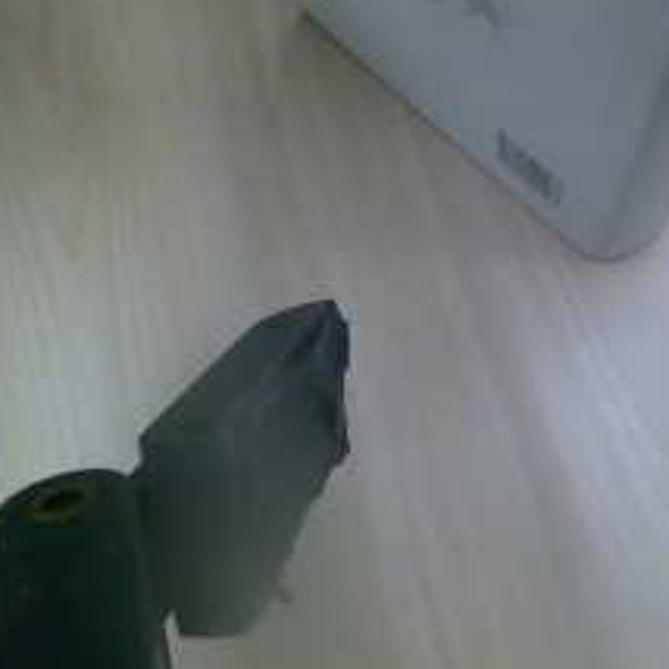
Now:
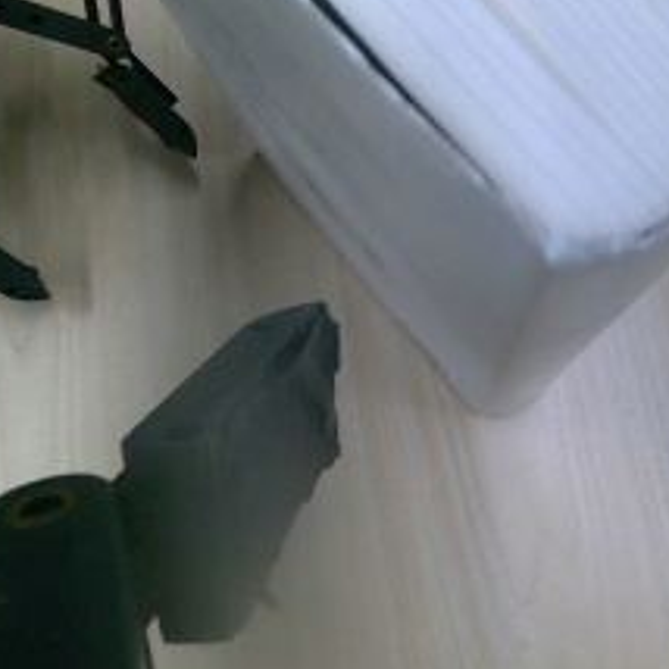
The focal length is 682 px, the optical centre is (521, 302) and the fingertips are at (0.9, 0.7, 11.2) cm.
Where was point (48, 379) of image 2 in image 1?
[102, 270]
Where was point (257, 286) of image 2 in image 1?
[322, 152]
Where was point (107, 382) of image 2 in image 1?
[168, 268]
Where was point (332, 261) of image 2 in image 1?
[401, 117]
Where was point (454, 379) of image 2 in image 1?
[558, 224]
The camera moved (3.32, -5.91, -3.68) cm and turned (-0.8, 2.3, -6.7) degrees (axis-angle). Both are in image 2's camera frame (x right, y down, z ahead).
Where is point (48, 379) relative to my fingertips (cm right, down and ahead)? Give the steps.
Same point in image 1: (102, 270)
Lens distortion: small
Corrected for the turn = (102, 270) rotated by (0.8, -2.3, 6.7) degrees = (70, 208)
Parallax in y = 208 - 379 = -171 px
Pixels from centre = 208 - 302 = -94 px
Depth = (focal length · move down - pixels from centre · move ahead) / parallax = (682 · (-5.91) - (-94) · (-3.68)) / (-171) = (-4030.62 - 345.92) / (-171) = -4376.54 / (-171) = 25.6 cm
Right of the camera ≈ -17.9 cm
Down from the camera ≈ 3.0 cm
From the fingertips = (right, down, depth) - fingertips = (-17.9, 3.0, 25.6) - (0.9, 0.7, 11.2) = (-18.8, 2.3, 14.4) cm
Would the fingertips close on that exact spot? no
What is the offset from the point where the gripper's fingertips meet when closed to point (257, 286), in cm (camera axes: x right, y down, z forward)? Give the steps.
Same point in image 1: (322, 152)
Lens distortion: small
Corrected for the turn = (322, 152) rotated by (0.8, -2.3, 6.7) degrees = (311, 116)
Parallax in y = 116 - 286 = -170 px
Pixels from centre = 116 - 302 = -186 px
Depth = (focal length · move down - pixels from centre · move ahead) / parallax = (682 · (-5.91) - (-186) · (-3.68)) / (-170) = (-4030.62 - 684.48) / (-170) = -4715.1 / (-170) = 27.7 cm
Right of the camera = (x - centre x) · depth / focal length = (257 - 521) · 27.7 / 682 = -10.7 cm
Down from the camera = (y - centre y) · depth / focal length = (286 - 302) · 27.7 / 682 = -0.6 cm
From the fingertips = (right, down, depth) - fingertips = (-10.7, -0.6, 27.7) - (0.9, 0.7, 11.2) = (-11.6, -1.3, 16.5) cm
Would the fingertips close on that exact spot? no
